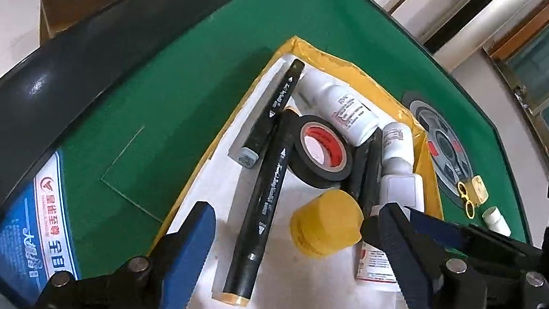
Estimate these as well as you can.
- If the camera photo were rotated 180 degrees, which side of the small white bottle @ 496,222 would the yellow jar appear on: right or left?
= right
- Which side of the small white bottle @ 496,222, right or left, should a spoon go if it must sit between the small white bottle @ 496,222 and the yellow jar in the picture?
= left
- Suppose a depth sensor read the yellow jar as exactly as far away as the small white bottle @ 496,222, and the reading for the small white bottle @ 496,222 was accurate. Was the reading for the yellow jar too low or too high?
= too high
